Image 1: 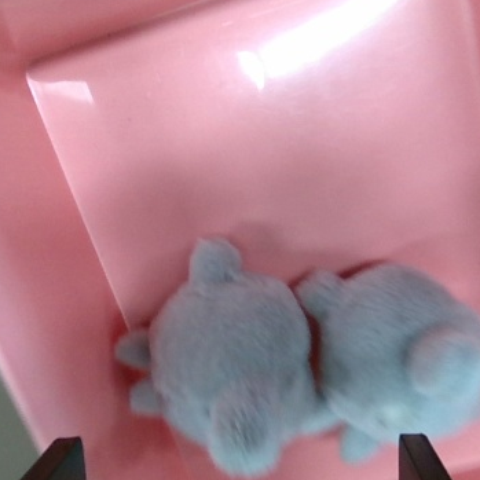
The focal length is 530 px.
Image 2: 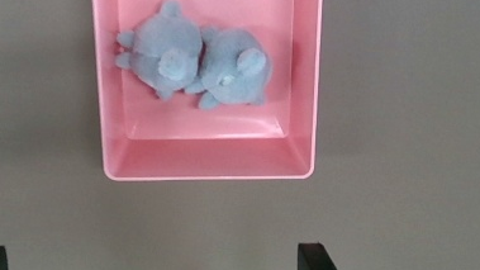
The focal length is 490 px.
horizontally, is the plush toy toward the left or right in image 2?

left

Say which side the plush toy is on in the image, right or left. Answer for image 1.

right

